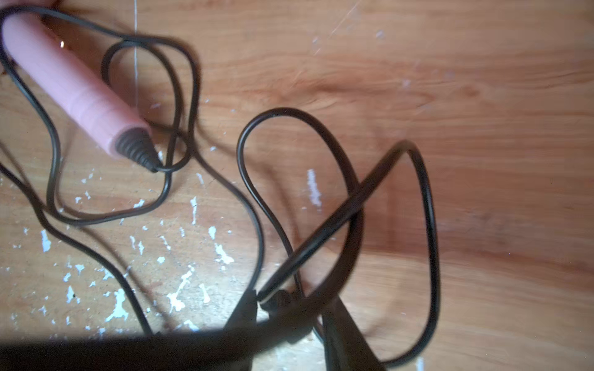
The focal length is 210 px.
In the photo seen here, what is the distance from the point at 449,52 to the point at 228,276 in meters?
0.240

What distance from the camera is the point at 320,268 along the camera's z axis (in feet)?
0.529

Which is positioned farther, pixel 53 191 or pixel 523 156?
pixel 53 191

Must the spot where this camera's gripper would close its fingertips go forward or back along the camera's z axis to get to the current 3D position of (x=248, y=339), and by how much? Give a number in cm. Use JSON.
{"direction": "back", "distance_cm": 3.8}

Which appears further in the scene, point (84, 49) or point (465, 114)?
point (84, 49)

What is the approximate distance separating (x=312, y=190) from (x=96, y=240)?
19.9 centimetres

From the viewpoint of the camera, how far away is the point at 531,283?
0.143 metres

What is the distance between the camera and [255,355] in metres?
0.059

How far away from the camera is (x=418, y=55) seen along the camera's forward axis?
0.533ft

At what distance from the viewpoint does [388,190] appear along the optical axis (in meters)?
0.159

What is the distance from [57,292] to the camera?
0.189 m

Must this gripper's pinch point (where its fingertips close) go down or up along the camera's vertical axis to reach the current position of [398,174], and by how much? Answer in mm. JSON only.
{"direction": "up", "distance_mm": 55}

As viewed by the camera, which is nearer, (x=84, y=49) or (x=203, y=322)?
(x=203, y=322)

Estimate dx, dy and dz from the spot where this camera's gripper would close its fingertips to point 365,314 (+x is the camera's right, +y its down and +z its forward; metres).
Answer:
(0.055, 0.042, 0.060)

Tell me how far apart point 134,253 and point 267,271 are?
0.394 ft

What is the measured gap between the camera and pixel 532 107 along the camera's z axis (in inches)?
5.90

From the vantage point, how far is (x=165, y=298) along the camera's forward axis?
0.176 metres

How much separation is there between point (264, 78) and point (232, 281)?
0.161 meters

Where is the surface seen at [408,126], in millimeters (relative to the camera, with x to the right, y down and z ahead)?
(91, -39, 160)

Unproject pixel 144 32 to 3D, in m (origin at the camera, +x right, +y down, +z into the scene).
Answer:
(-0.138, -0.130, 0.195)

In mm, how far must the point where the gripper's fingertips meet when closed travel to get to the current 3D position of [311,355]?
98

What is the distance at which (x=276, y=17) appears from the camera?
0.590 feet

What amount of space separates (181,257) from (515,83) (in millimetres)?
289

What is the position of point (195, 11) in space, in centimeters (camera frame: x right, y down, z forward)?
(-8.7, -14.5, 19.0)

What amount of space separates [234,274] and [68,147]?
0.197 metres
